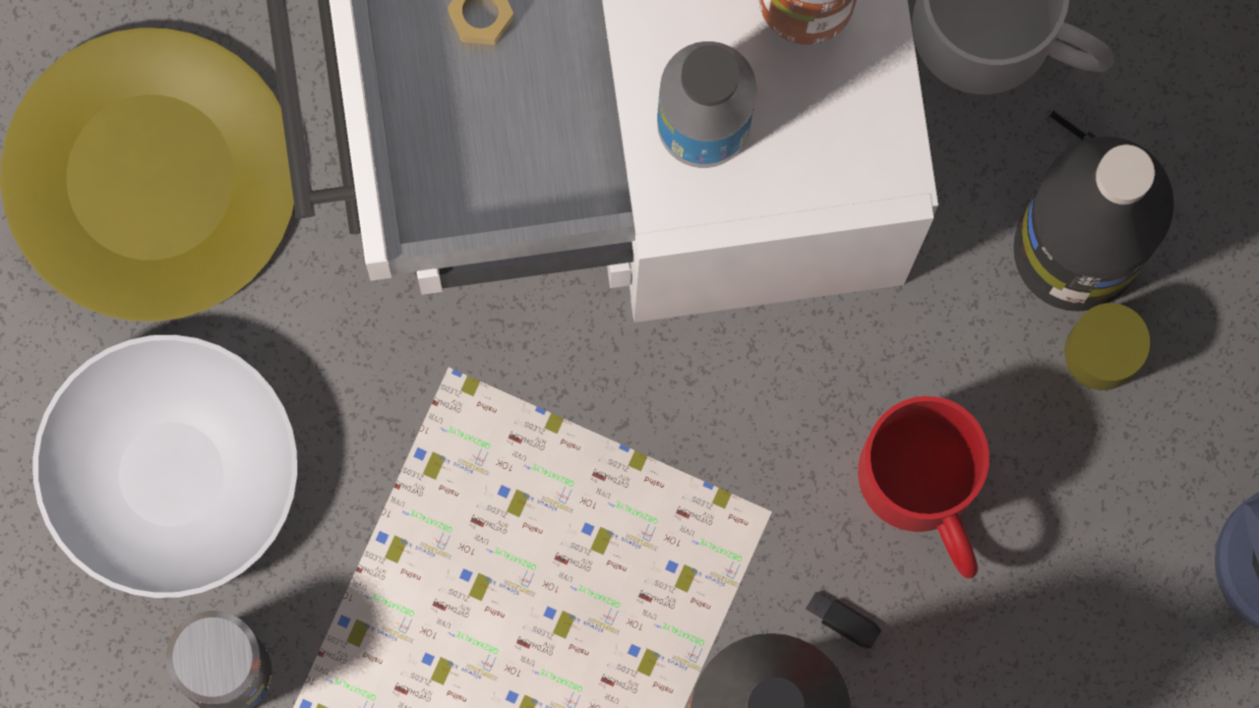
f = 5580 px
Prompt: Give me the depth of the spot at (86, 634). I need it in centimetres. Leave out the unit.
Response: 329

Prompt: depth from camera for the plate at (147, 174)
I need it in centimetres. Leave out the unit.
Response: 332

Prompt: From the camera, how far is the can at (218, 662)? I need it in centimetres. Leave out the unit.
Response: 315

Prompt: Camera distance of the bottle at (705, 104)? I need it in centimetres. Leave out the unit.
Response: 289

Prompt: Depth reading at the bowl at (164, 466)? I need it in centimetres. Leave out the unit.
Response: 330

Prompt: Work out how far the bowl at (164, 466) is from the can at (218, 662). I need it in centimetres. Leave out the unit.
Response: 18

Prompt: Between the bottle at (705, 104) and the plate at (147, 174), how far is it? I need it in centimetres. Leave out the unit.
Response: 53

